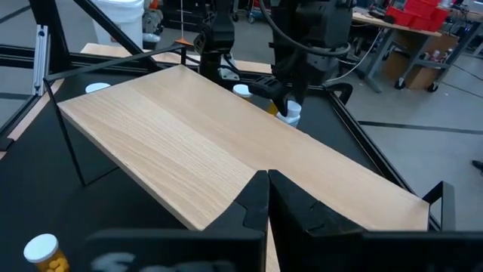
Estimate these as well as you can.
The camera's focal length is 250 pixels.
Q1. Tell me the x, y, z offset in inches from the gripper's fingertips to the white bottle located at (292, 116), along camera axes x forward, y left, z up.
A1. (15.7, -3.7, 2.4)

